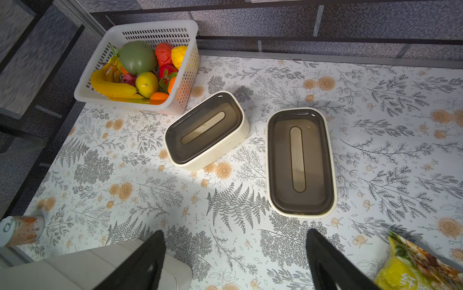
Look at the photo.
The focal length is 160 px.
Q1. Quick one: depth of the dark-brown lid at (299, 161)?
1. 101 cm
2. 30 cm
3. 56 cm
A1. 2

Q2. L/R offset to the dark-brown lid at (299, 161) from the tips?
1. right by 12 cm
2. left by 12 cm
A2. 1

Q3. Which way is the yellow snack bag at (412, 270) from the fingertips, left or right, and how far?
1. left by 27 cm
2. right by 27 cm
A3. 2

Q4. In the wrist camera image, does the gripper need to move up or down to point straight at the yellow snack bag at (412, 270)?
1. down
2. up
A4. 1

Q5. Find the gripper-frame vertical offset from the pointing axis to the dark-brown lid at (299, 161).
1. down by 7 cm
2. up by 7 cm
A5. 1

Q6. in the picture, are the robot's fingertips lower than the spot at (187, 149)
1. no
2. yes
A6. 2

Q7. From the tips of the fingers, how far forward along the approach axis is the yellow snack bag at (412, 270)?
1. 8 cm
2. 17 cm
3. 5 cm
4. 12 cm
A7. 1

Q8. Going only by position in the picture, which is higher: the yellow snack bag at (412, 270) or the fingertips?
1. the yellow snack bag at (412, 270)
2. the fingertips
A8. 2

